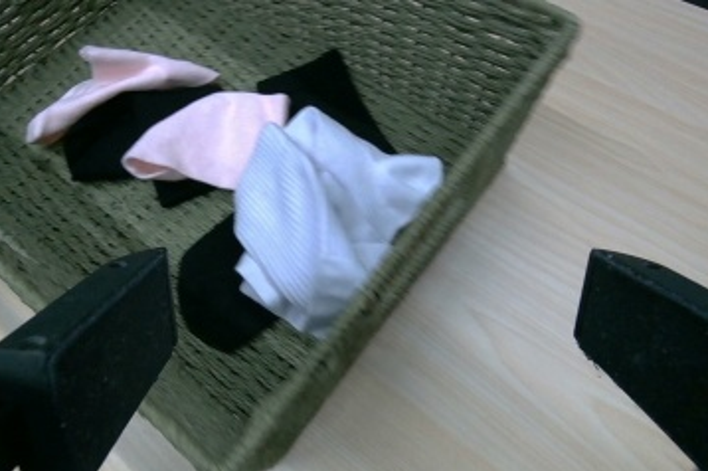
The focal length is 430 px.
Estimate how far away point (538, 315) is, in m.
0.27
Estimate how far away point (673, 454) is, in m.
0.24
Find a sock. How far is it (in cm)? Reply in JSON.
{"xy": [226, 319], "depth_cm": 27.2}
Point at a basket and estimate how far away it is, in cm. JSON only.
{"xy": [453, 62], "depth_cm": 27.2}
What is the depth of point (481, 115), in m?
0.29
